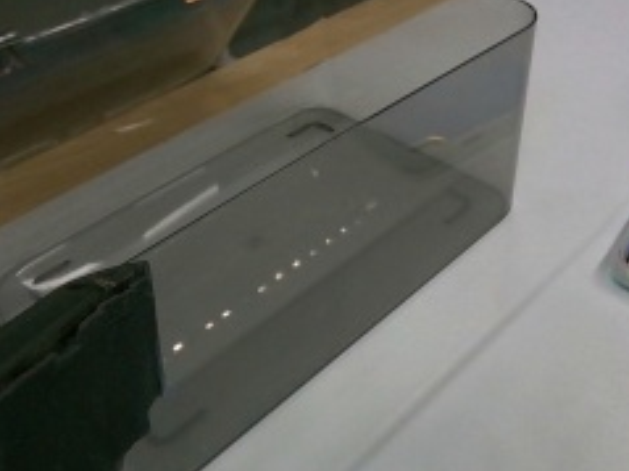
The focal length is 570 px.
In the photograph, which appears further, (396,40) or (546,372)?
(396,40)

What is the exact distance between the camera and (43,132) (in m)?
0.294

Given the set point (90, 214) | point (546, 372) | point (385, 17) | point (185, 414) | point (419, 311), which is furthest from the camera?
point (90, 214)

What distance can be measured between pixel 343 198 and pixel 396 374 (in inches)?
3.10

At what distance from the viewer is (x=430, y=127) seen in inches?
8.02

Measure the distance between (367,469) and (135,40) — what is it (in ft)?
0.767

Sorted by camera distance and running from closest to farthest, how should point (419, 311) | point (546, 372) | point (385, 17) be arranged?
point (546, 372) < point (419, 311) < point (385, 17)

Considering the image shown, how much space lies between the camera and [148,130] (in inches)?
13.10

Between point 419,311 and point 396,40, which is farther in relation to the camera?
point 396,40

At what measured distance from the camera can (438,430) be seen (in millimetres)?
204

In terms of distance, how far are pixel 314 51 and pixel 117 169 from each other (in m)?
0.138

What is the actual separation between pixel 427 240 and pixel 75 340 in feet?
0.612

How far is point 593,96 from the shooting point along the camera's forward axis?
0.353 m

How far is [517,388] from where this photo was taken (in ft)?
0.691

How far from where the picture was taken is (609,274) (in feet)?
0.800

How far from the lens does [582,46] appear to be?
403mm

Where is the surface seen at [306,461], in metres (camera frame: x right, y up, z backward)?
(-0.003, -0.082, -0.204)

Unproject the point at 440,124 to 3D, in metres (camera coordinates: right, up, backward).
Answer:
(0.047, 0.040, -0.207)

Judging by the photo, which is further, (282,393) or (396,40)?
(396,40)

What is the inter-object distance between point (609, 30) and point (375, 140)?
329mm

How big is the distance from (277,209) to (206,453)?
0.095 m

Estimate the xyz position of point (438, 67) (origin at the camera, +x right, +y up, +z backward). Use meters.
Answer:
(0.063, 0.085, -0.288)

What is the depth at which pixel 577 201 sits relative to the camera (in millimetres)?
283
